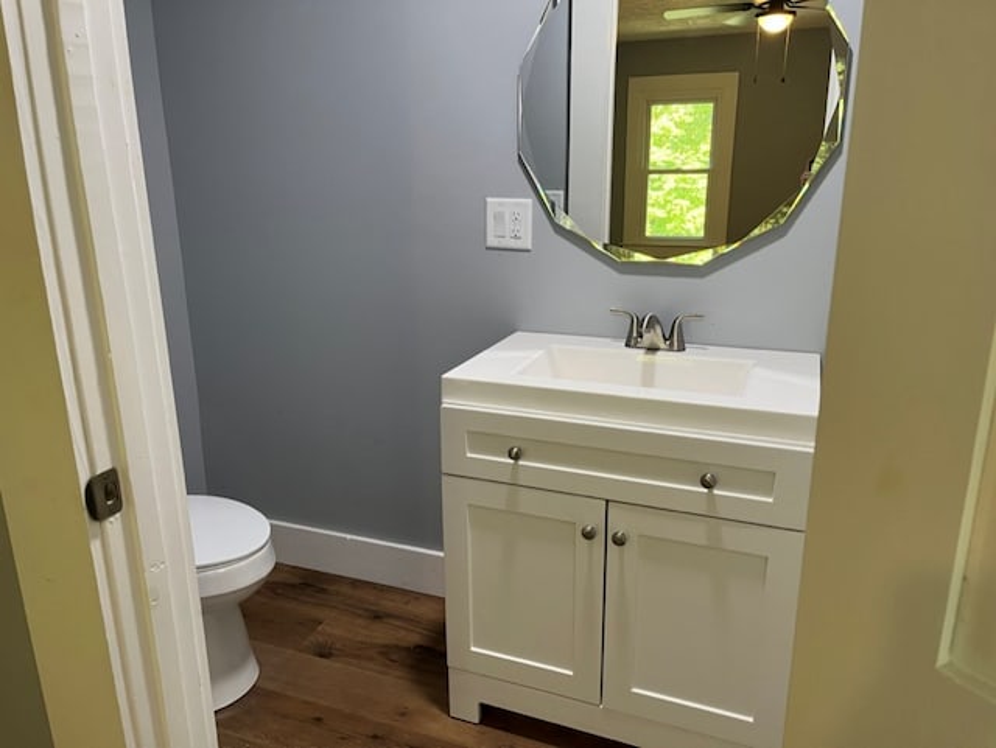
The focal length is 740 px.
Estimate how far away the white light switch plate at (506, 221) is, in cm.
197.3
